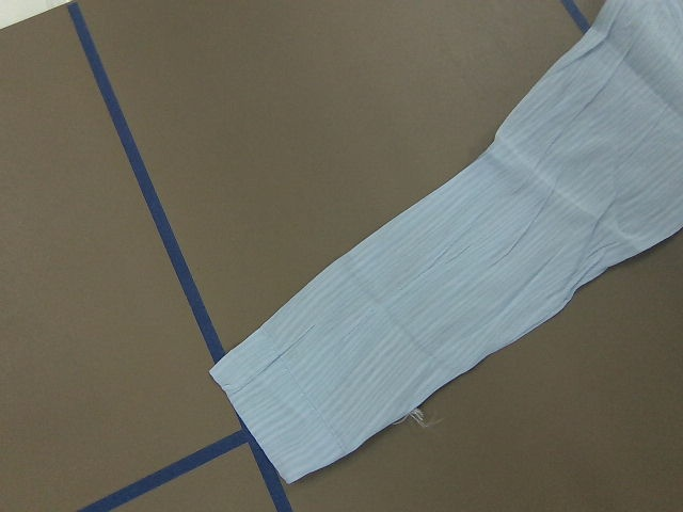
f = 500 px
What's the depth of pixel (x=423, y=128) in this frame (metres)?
Approx. 0.410 m.
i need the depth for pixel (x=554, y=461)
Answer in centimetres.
Approx. 35.7 cm.
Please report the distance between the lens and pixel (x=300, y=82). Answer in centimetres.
Approx. 41.7 cm.
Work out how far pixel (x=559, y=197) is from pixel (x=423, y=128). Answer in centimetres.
Approx. 12.3 cm.
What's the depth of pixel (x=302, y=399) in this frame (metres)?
Approx. 0.360 m.
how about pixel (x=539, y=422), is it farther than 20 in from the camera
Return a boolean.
False
